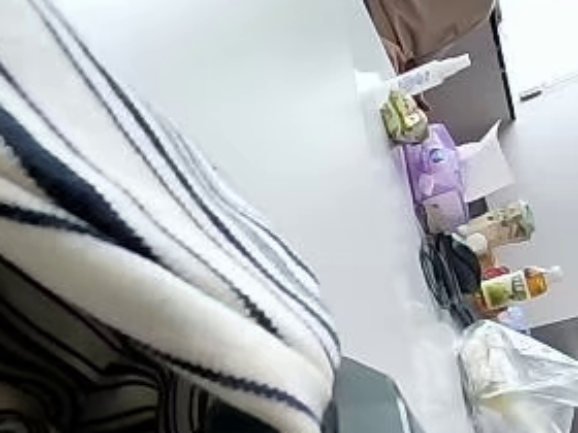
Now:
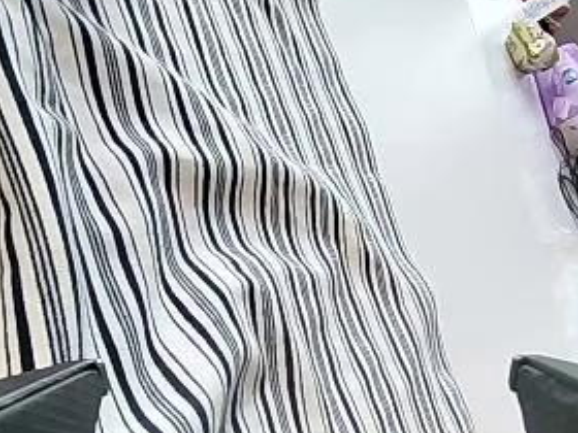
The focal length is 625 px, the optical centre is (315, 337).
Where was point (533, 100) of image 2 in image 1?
[401, 172]
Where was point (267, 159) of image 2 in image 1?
hidden
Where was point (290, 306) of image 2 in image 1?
hidden
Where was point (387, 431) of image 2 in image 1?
out of view
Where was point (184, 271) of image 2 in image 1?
out of view
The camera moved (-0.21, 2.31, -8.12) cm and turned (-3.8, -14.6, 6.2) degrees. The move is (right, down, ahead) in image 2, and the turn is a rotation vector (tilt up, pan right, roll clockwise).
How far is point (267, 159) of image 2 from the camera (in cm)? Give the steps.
Match in image 1: hidden, so can't triangulate
Depth by eye ~ 29.4 cm
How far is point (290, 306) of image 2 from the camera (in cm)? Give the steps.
Match in image 1: hidden, so can't triangulate
Depth by eye ~ 27.0 cm
